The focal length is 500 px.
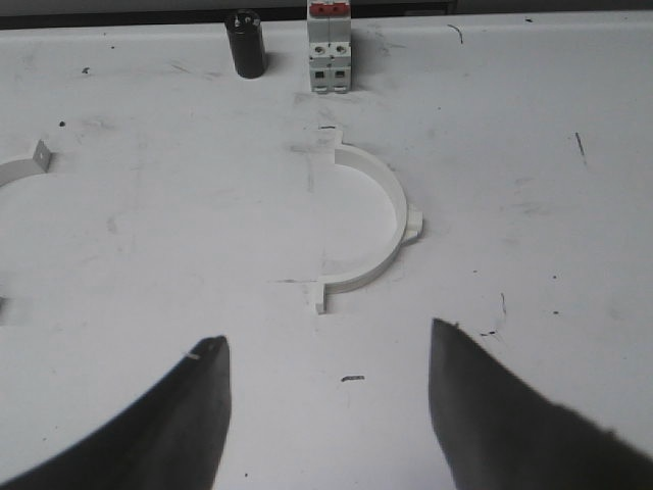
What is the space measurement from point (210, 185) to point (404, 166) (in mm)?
161

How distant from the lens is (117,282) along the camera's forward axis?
14.70 inches

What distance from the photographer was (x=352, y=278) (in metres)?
0.357

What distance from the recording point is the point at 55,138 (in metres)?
0.439

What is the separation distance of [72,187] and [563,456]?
1.398ft

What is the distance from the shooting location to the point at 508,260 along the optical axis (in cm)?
37.2

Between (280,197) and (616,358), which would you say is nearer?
(616,358)

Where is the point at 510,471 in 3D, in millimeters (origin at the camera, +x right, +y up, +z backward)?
(27, -34, -73)

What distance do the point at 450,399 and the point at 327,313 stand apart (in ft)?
0.847

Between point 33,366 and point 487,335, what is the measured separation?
1.019 ft

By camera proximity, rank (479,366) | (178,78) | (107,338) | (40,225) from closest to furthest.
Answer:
(479,366) < (107,338) < (40,225) < (178,78)

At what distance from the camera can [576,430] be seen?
0.073 m

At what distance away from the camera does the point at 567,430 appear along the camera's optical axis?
0.073 metres

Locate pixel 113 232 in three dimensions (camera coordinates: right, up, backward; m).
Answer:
(-0.163, 0.001, -0.393)

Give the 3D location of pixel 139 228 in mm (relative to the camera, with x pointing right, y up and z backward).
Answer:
(-144, 4, -395)

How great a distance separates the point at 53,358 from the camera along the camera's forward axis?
347 millimetres

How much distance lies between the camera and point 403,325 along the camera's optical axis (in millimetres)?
352

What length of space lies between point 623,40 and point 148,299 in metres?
0.484

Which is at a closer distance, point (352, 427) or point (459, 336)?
point (459, 336)

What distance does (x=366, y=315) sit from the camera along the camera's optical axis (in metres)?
0.356

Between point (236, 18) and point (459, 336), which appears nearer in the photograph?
point (459, 336)

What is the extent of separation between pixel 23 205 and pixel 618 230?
0.464m

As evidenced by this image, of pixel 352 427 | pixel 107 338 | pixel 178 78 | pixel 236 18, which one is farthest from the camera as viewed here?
pixel 178 78
